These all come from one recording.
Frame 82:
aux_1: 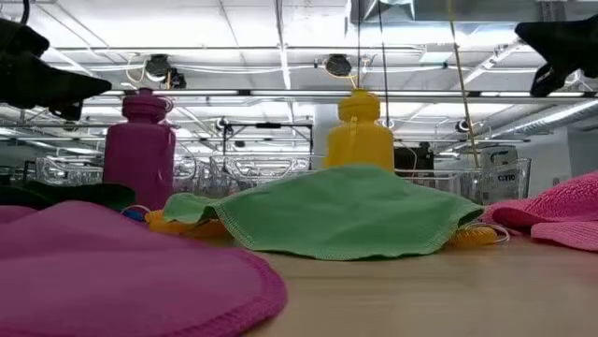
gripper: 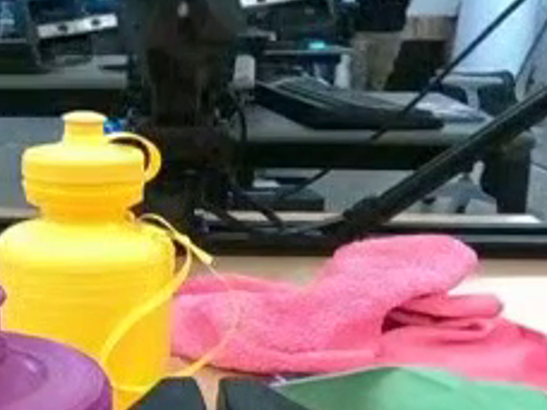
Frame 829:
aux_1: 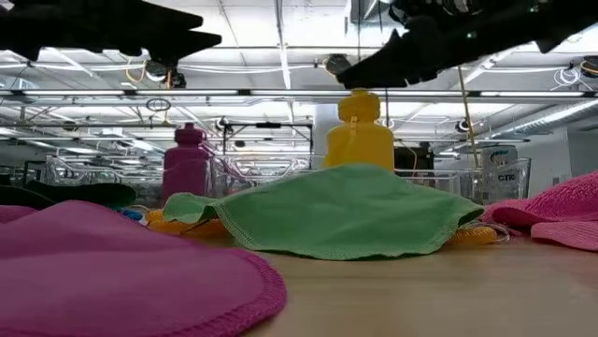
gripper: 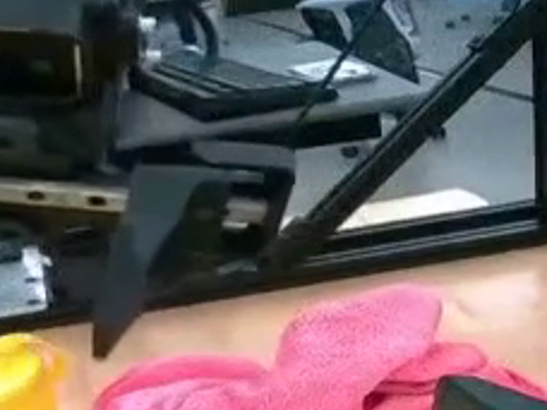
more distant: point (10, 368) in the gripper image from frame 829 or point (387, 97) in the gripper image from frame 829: Point (387, 97) in the gripper image from frame 829
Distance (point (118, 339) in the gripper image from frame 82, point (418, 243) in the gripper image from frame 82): 26.8 centimetres
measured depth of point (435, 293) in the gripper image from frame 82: 51.3 centimetres
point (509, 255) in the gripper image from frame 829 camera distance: 64.5 centimetres
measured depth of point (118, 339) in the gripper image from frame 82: 31.8 centimetres
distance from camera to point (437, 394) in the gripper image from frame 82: 36.2 centimetres
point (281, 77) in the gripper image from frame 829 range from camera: 101.7 centimetres
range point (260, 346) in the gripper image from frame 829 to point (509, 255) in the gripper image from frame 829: 21.9 centimetres
